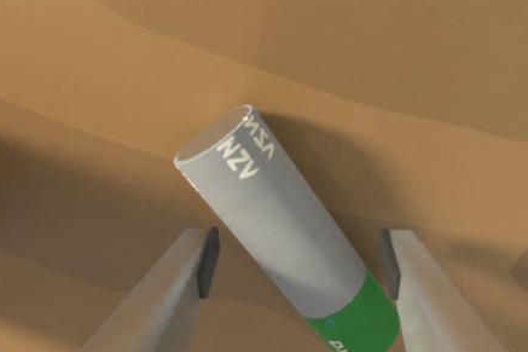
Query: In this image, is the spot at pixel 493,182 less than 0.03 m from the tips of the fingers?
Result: no
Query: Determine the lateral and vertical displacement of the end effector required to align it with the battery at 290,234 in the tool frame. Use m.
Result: left 0.002 m; up 0.008 m
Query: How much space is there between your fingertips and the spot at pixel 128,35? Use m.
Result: 0.061 m
